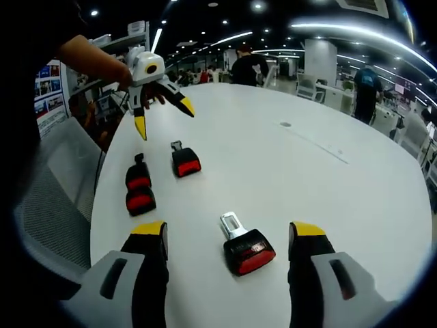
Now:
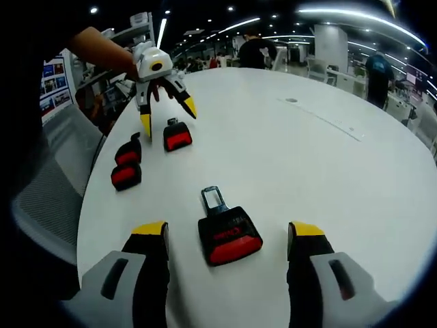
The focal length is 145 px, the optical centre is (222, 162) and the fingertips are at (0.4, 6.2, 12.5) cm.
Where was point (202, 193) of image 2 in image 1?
[221, 219]
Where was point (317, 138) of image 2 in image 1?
[310, 162]
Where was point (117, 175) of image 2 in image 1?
[132, 202]
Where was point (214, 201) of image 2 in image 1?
[232, 226]
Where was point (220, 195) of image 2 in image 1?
[237, 220]
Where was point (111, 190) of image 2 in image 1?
[124, 213]
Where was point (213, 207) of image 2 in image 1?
[232, 231]
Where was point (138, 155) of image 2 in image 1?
[148, 180]
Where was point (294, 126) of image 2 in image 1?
[289, 151]
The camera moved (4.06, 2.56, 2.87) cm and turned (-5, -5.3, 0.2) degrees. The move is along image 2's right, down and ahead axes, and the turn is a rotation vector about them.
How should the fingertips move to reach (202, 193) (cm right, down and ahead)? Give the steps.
Match in image 1: (221, 219)
Lens distortion: small
With the camera's turn undone = (221, 219) rotated by (5, 5.3, -0.2) degrees = (234, 205)
Shift in x = 234 - 202 = 32 px
Pixels from centre = 234 - 222 = 12 px
Depth = (focal length * move right - pixels from centre * move ahead) / shift = (145 * 4.06 - 12 * 2.87) / 32 = (588.7 - 34.44) / 32 = 554.26 / 32 = 17.3 cm
Right of the camera = (x - centre x) * depth / focal length = (202 - 222) * 17.3 / 145 = -2.4 cm
Down from the camera = (y - centre y) * depth / focal length = (193 - 162) * 17.3 / 145 = 3.7 cm
From the fingertips = (right, down, depth) - fingertips = (-2.4, 3.7, 17.3) - (0.4, 6.2, 12.5) = (-2.8, -2.5, 4.8) cm
Between the fingers? no
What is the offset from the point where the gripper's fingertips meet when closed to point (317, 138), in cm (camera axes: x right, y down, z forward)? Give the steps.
Match in image 1: (310, 162)
Lens distortion: too large to triangulate
Depth by eye ≈ 24.7 cm
Right of the camera ≈ 19.4 cm
Down from the camera ≈ -5.0 cm
From the fingertips = (right, down, depth) - fingertips = (19.4, -5.0, 24.7) - (0.4, 6.2, 12.5) = (19.0, -11.2, 12.2) cm
Between the fingers? no
